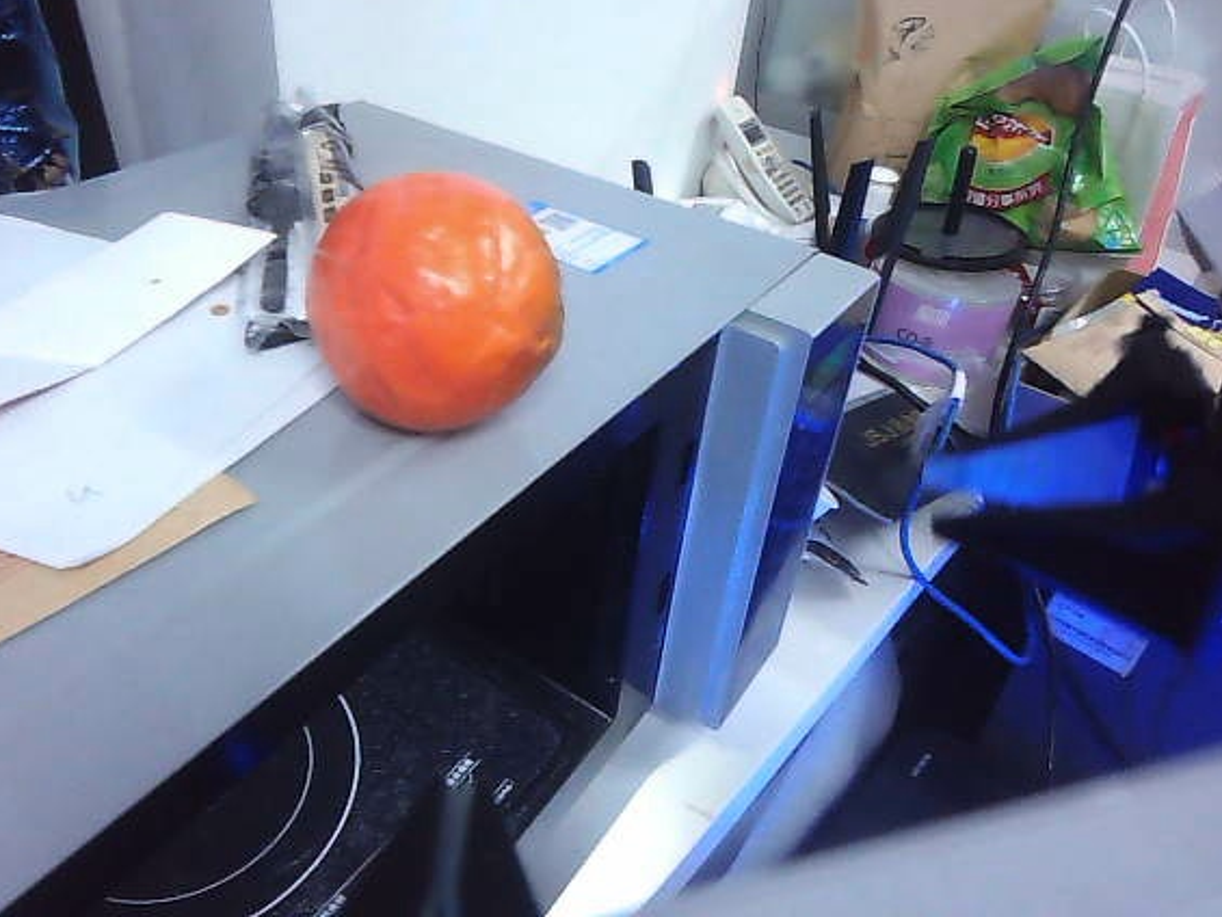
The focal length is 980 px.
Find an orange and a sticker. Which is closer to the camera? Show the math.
Orange: at (437, 316), depth ~ 26.5 cm
Sticker: at (1121, 656), depth ~ 73.9 cm
Compare the depths: 26.5 < 73.9
Answer: orange
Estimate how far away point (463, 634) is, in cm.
52.8
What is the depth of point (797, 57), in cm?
122.0
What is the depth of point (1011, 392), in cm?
77.8
